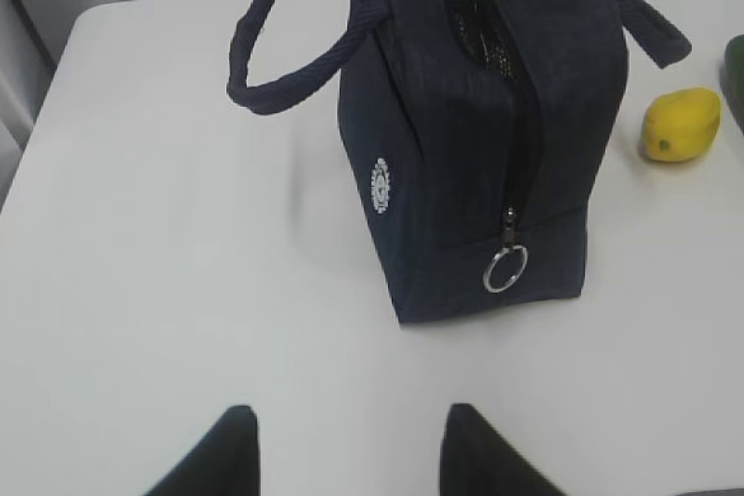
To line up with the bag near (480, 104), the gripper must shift right.
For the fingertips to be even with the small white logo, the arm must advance 21.1 centimetres.
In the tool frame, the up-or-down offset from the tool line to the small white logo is 1.3 centimetres up.
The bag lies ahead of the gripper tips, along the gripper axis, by 14.3 centimetres.
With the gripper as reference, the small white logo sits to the right.
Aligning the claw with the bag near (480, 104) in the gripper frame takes 4.9 centimetres right and 5.4 centimetres up.
